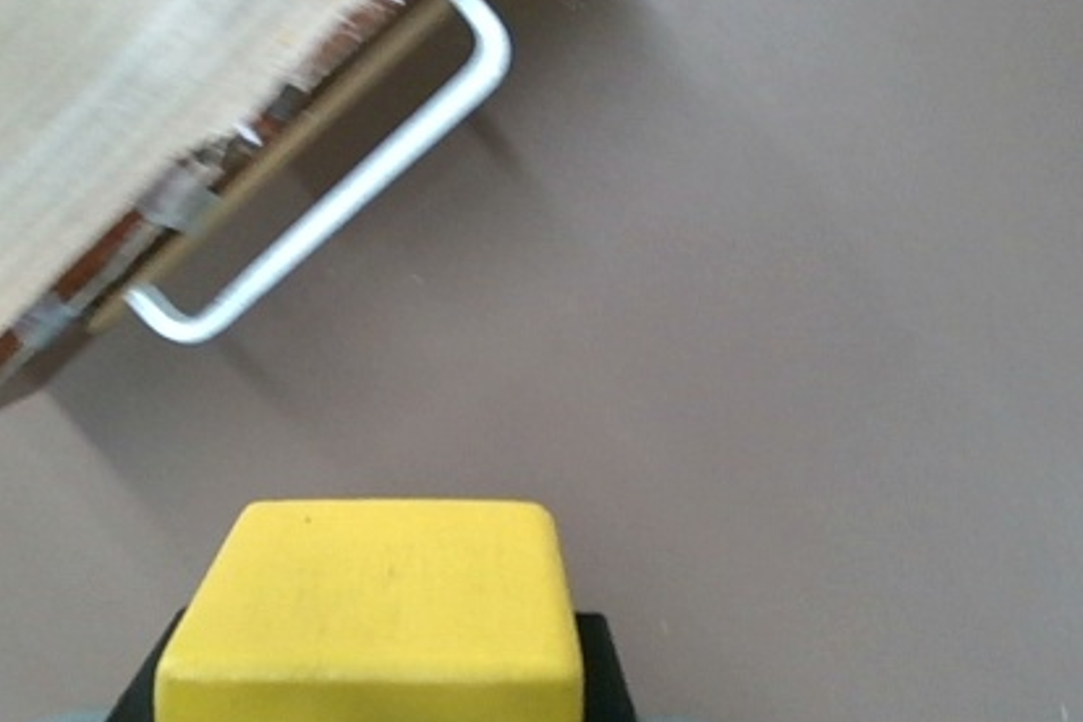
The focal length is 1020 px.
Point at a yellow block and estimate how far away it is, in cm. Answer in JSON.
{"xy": [367, 681], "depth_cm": 11.5}
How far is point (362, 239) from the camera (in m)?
0.504
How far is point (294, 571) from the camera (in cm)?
14.1
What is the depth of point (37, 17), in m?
0.390
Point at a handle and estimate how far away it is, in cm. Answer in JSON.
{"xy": [477, 79], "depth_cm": 34.5}
